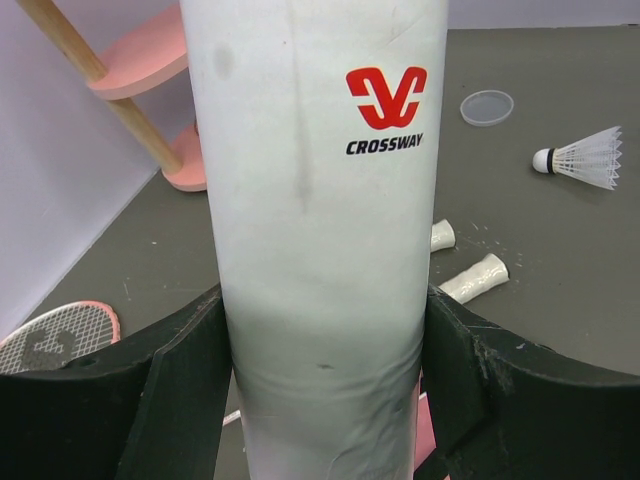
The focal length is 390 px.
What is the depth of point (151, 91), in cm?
67.6
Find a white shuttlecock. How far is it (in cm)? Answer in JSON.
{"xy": [587, 160], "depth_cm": 39.9}
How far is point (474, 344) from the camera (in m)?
0.09
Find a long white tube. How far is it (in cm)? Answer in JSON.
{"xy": [318, 94], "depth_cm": 7.6}
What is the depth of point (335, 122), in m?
0.08
